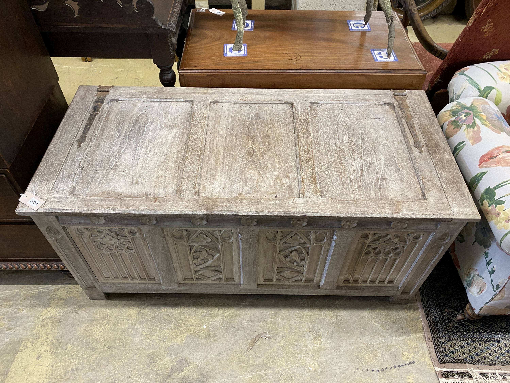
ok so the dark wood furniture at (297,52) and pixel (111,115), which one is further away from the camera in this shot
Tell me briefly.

It would be the dark wood furniture at (297,52).

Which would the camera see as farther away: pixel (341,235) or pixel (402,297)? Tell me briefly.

It would be pixel (402,297).

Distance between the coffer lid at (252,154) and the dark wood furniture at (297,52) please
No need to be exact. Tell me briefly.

Roughly 56 cm.

